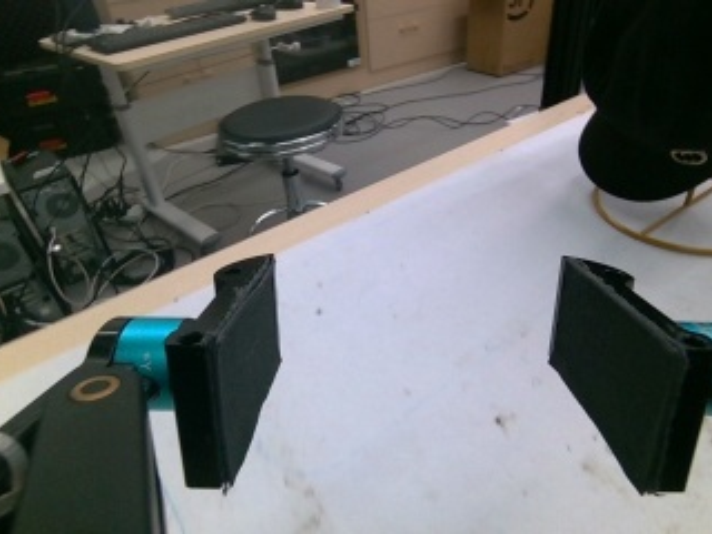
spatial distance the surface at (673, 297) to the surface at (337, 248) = 0.267 m.
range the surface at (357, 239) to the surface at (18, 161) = 1.492 m.
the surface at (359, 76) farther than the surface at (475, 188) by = 2.271 m.
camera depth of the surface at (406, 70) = 2.910 m.
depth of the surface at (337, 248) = 0.436 m.
